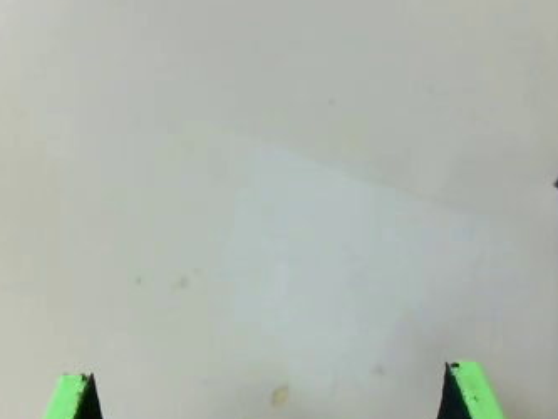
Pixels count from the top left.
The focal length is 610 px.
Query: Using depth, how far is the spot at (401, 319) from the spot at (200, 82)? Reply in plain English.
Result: The direct distance between the spot at (401, 319) and the spot at (200, 82) works out to 6.7 inches.
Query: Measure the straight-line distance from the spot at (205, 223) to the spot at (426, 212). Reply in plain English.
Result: Going straight from the spot at (205, 223) to the spot at (426, 212) covers 4.6 inches.
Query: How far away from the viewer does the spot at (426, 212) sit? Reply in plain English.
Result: The distance from the camera to the spot at (426, 212) is 11.8 inches.
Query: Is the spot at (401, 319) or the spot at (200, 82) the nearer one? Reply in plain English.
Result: In this photo, of the spot at (401, 319) and the spot at (200, 82), the one closer to the camera is the spot at (401, 319).
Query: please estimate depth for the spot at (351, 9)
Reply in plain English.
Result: Relative to the camera, the spot at (351, 9) sits at a depth of 13.1 inches.
